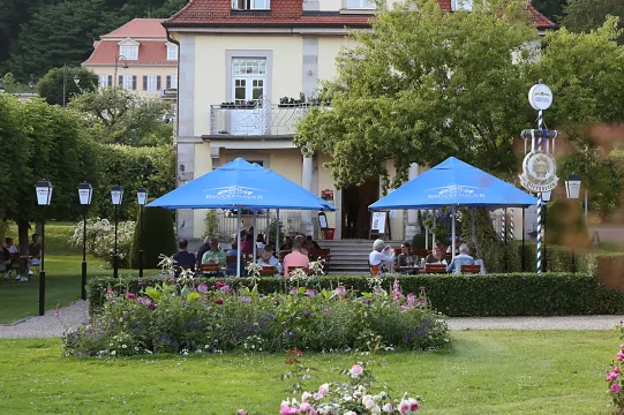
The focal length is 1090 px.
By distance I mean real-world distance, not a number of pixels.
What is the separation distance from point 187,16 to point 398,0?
6392 millimetres

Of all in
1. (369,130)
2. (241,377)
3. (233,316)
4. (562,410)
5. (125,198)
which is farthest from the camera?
(125,198)

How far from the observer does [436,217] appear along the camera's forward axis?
30.2 metres

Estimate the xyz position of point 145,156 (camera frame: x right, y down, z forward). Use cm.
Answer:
(-772, -240, 5142)

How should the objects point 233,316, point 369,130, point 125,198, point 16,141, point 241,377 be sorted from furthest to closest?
point 125,198
point 16,141
point 369,130
point 233,316
point 241,377

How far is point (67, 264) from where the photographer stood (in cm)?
3992

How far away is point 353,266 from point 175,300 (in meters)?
14.9

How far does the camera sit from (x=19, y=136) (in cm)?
3037

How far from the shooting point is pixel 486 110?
2430cm

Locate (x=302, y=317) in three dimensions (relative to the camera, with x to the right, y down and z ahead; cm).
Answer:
(-12, 149, 1495)

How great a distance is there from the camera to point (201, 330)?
1511cm

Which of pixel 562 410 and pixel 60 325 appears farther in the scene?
pixel 60 325

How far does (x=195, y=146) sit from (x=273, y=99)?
9.21 ft

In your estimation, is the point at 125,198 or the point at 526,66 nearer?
the point at 526,66

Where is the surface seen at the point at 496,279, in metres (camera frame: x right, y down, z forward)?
(3.34, 1.31, 19.75)

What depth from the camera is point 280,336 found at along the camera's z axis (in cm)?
1486

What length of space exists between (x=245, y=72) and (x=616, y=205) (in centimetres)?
3262

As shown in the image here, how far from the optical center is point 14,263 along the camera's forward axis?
33.9m

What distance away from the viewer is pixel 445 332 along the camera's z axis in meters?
15.1

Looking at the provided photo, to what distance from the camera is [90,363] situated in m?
13.8

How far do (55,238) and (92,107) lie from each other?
17.0 meters

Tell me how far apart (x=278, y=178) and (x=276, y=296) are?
5.14m
